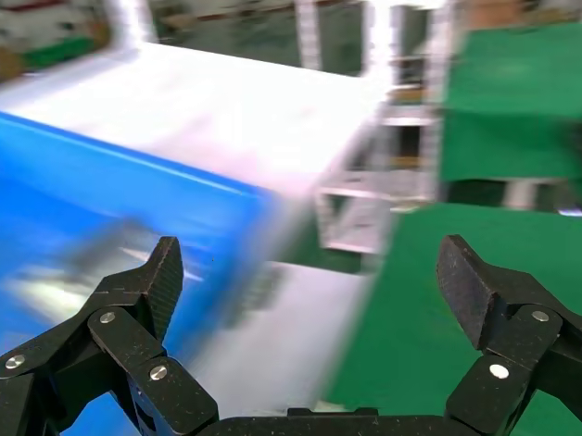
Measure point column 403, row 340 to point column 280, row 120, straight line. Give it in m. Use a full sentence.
A straight line from point column 403, row 340 to point column 280, row 120 would be 0.347 m long.
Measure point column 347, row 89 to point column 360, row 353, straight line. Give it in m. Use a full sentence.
A straight line from point column 347, row 89 to point column 360, row 353 would be 0.382 m long.
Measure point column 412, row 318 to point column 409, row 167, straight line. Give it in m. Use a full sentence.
A straight line from point column 412, row 318 to point column 409, row 167 would be 1.252 m long.
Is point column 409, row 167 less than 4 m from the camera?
Yes
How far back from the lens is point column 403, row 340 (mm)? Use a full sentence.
Point column 403, row 340 lies at roughly 557 mm from the camera.
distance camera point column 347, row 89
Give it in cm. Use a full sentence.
Point column 347, row 89 appears at a camera distance of 60.9 cm.
